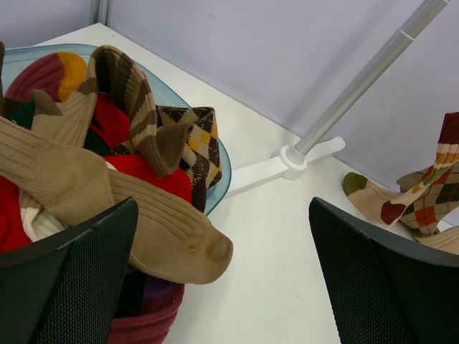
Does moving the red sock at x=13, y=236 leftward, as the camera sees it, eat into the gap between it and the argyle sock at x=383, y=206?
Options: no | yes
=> no
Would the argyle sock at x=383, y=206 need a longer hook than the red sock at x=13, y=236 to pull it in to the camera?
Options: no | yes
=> yes
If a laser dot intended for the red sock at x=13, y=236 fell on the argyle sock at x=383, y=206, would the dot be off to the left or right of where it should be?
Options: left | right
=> right
